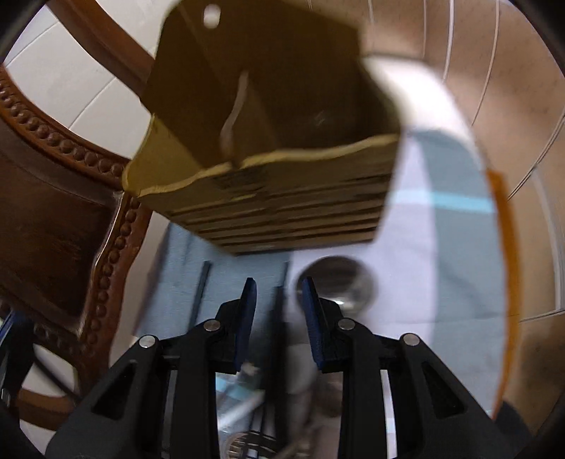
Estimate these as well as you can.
Input: I'd like the distance from the camera to pixel 456,154. Tell me briefly.
Output: Estimated at 17.3 centimeters.
Input: How much distance separates the camera from pixel 192,216? Tell me briefly.
Output: About 11.3 centimeters from the camera.
Input: I want to know how far pixel 202,263 is from the camera. Tell me briefly.
Output: Approximately 21.2 centimeters.
Input: How far does pixel 440,227 lie from the point of view of this shot? Tell me briefly.
Output: Depth: 15.6 centimeters.
Input: From the camera, how far is pixel 185,341? Tell me briefly.
Output: Its depth is about 6.5 centimeters.
